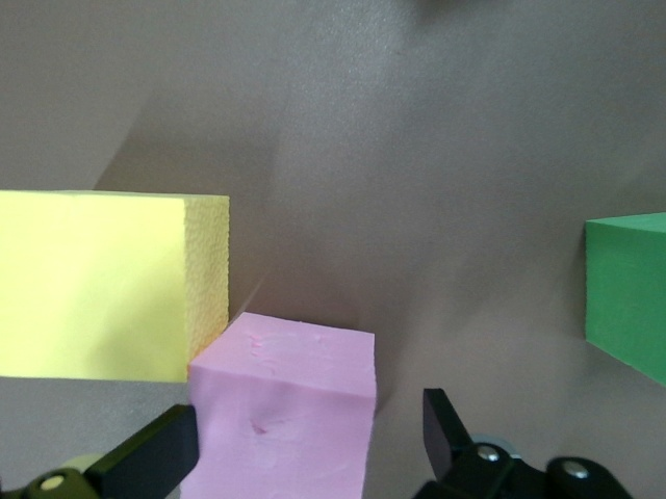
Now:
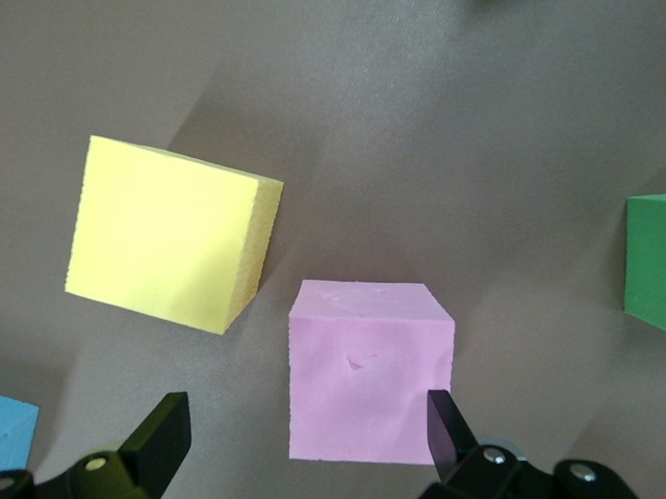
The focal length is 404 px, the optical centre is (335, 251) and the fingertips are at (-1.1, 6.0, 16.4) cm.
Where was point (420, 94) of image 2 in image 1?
[364, 112]
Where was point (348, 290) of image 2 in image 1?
[283, 333]
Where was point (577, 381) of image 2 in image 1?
[538, 414]
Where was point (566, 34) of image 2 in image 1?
[517, 49]
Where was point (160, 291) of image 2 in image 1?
[72, 346]
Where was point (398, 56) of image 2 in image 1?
[338, 71]
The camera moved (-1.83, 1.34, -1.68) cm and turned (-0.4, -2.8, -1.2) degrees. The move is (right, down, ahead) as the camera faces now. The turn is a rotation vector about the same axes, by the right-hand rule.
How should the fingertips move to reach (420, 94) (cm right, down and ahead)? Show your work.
In image 1: (364, 112)
Lens distortion: small
Without the rotation = (364, 112) rotated by (0.4, 2.8, 1.2) degrees = (387, 109)
Shift in x = 387 - 420 = -33 px
Pixels from centre = 387 - 335 = 52 px
Depth = (focal length * move right - pixels from centre * move ahead) / shift = (404 * (-1.83) - 52 * (-1.68)) / (-33) = (-739.32 - (-87.36)) / (-33) = -651.96 / (-33) = 19.8 cm
Right of the camera = (x - centre x) * depth / focal length = (420 - 335) * 19.8 / 404 = 4.2 cm
Down from the camera = (y - centre y) * depth / focal length = (94 - 251) * 19.8 / 404 = -7.7 cm
From the fingertips = (right, down, depth) - fingertips = (4.2, -7.7, 19.8) - (-1.1, 6.0, 16.4) = (5.3, -13.7, 3.4) cm
Between the fingers? no
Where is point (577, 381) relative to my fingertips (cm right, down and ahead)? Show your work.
In image 1: (538, 414)
Lens distortion: small
Without the rotation = (538, 414) rotated by (0.4, 2.8, 1.2) degrees = (559, 419)
Shift in y = 419 - 381 = 38 px
Pixels from centre = 419 - 251 = 168 px
Depth = (focal length * move down - pixels from centre * move ahead) / shift = (404 * 1.34 - 168 * (-1.68)) / 38 = (541.36 - (-282.24)) / 38 = 823.6 / 38 = 21.7 cm
Right of the camera ~ 13.1 cm
Down from the camera ~ 7.1 cm
From the fingertips = (right, down, depth) - fingertips = (13.1, 7.1, 21.7) - (-1.1, 6.0, 16.4) = (14.2, 1.1, 5.3) cm
Between the fingers? no
